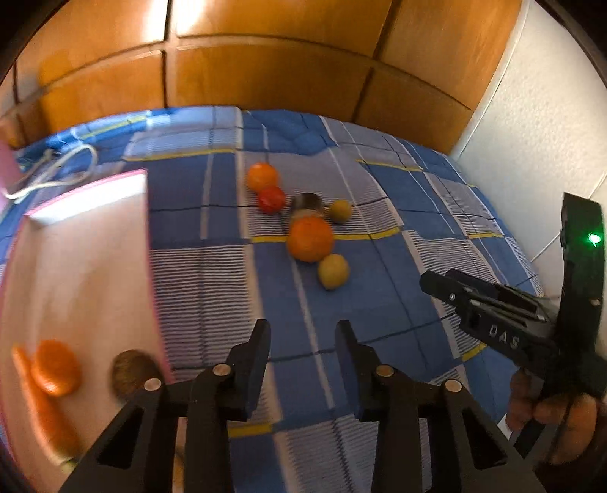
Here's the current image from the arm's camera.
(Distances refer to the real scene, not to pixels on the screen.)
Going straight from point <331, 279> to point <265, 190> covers 4.4 inches.
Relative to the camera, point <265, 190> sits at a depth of 8.8 inches.
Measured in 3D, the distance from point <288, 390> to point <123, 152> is 14.4 inches.
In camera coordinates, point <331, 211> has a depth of 9.4 inches.
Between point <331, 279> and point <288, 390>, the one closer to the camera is point <288, 390>.
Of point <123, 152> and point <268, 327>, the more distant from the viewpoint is point <123, 152>.
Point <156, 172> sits 9.2 inches from the camera.
